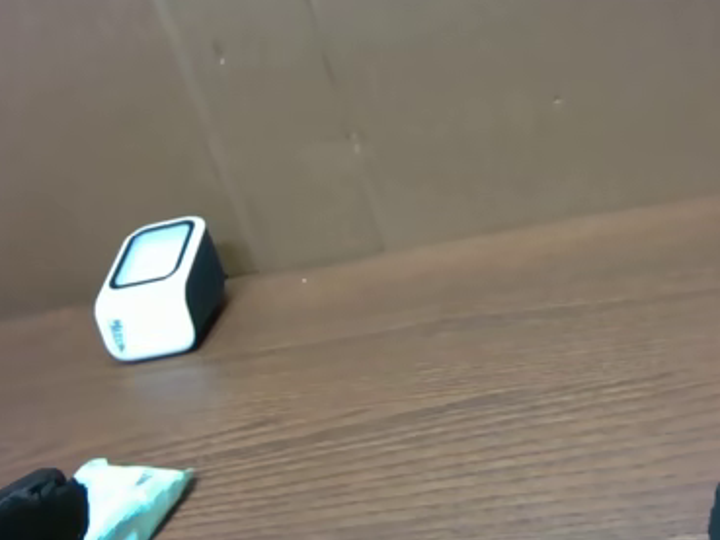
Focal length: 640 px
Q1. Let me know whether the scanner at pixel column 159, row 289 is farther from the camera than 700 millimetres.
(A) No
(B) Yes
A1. A

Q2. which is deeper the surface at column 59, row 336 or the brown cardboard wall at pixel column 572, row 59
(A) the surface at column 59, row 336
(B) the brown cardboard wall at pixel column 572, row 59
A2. A

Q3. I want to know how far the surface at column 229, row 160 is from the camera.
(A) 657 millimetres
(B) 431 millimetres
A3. A

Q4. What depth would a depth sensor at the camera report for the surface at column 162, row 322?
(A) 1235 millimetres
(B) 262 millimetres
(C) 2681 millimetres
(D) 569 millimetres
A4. D

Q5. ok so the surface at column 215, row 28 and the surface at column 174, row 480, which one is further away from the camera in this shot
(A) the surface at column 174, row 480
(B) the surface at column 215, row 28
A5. B

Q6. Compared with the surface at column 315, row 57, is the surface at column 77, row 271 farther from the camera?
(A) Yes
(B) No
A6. A

